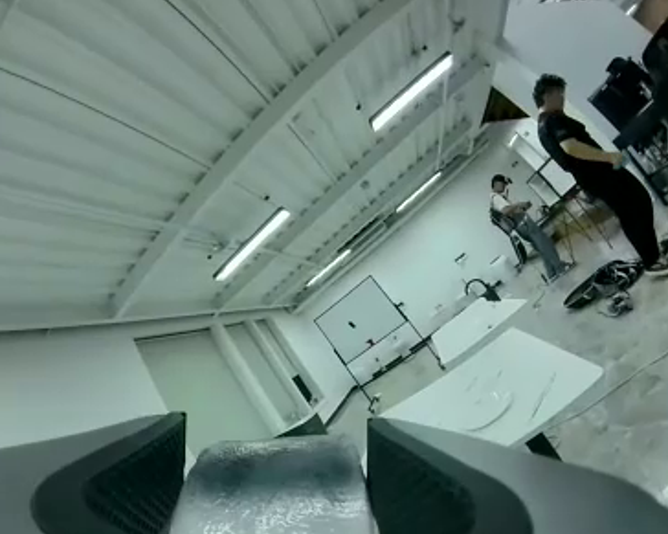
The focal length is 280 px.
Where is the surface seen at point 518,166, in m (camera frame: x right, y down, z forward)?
(3.769, -2.034, 5.135)

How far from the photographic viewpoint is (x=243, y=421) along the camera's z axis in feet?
11.814

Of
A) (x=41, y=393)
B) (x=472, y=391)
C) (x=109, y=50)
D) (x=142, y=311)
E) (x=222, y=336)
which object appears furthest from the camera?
(x=222, y=336)

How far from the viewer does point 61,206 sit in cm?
136.4

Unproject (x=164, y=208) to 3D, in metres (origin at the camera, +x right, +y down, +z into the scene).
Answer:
(-1.496, -0.552, 2.156)

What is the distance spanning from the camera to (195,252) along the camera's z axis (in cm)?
298.3

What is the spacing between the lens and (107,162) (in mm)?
1451

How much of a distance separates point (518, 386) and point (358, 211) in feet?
15.524

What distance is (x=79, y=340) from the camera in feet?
6.745

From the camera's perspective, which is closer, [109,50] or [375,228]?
[109,50]

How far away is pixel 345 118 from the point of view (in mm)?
2911

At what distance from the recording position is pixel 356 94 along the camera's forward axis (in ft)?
8.851

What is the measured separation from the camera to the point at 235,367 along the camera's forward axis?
4.126m

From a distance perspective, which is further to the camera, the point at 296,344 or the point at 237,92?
the point at 296,344

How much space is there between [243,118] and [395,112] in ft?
5.306

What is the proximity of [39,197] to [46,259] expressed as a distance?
27.09 inches

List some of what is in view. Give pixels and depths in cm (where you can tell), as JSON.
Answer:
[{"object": "plate", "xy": [498, 404], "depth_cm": 65.9}, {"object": "small frosted whitish block", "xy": [270, 531]}]

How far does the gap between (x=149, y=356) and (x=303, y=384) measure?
108.67 inches
